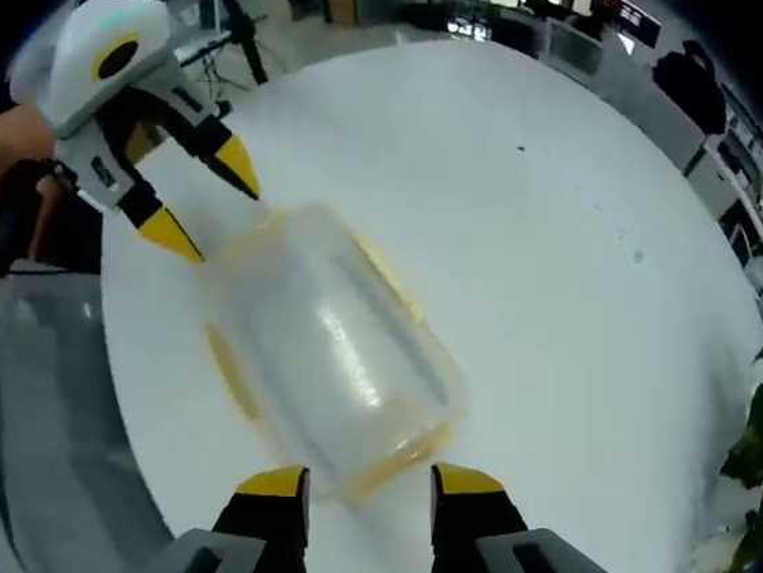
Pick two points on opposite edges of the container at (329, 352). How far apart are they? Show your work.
Actual span ≈ 16.7 cm
Edge pixels: (241, 411), (407, 295)
Apparent span = √((407 - 241)² + (411 - 295)²) = 203 px
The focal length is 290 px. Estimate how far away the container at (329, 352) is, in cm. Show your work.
Depth = focal length · actual span / apparent span = 290 · 16.7 / 203 = 23.9 cm
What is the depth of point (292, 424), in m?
0.209
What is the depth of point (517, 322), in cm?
22.1
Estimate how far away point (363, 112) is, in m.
0.334
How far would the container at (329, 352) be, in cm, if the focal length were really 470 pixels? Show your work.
Depth = focal length · actual span / apparent span = 470 · 16.7 / 203 = 38.7 cm
